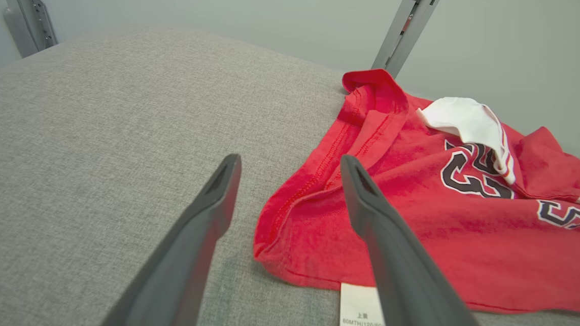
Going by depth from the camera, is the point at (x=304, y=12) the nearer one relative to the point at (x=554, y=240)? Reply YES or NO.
NO
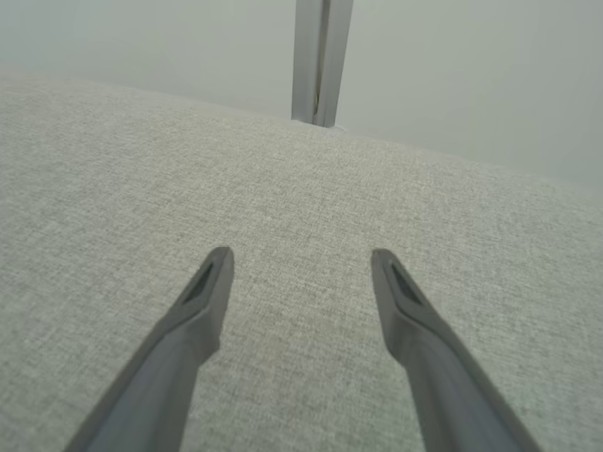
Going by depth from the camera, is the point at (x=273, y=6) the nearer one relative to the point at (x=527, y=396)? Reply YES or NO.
NO
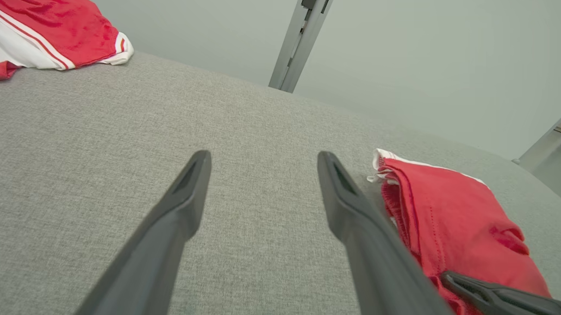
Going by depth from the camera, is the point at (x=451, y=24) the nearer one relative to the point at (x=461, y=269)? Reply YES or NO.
NO
